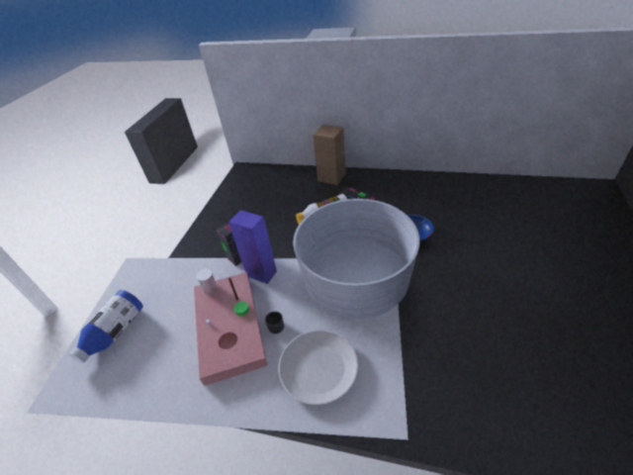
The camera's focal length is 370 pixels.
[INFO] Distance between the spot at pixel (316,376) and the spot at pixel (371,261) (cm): 27.6 centimeters
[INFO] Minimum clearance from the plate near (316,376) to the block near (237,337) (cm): 2.3 centimeters
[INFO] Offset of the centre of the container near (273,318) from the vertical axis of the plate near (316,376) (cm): 11.8 centimeters
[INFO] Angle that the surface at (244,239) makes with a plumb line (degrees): 0 degrees
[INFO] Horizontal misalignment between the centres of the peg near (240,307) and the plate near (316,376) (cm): 18.0 centimeters
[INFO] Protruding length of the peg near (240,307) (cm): 1.1 centimeters
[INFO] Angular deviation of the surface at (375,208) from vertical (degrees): 6 degrees
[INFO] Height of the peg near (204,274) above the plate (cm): 4.4 centimeters
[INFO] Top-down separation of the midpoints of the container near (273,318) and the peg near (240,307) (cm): 6.6 centimeters
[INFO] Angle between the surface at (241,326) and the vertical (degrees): 90 degrees
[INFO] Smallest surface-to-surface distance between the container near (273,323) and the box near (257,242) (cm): 9.2 centimeters
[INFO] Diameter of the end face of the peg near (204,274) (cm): 2.9 centimeters
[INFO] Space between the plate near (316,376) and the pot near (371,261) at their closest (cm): 4.3 centimeters
